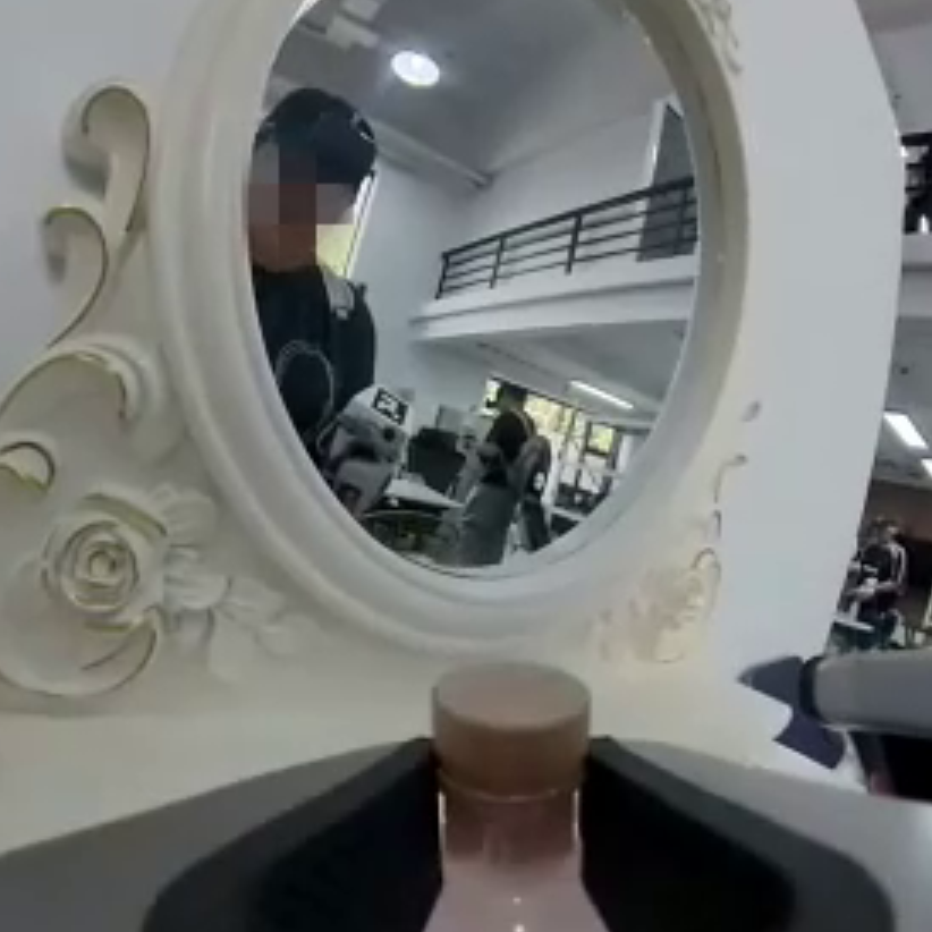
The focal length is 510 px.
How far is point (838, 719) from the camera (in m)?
0.148
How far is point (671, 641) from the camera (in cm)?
52.3
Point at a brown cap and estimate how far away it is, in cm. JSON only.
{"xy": [508, 733], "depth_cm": 8.7}
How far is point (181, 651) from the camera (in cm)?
25.8
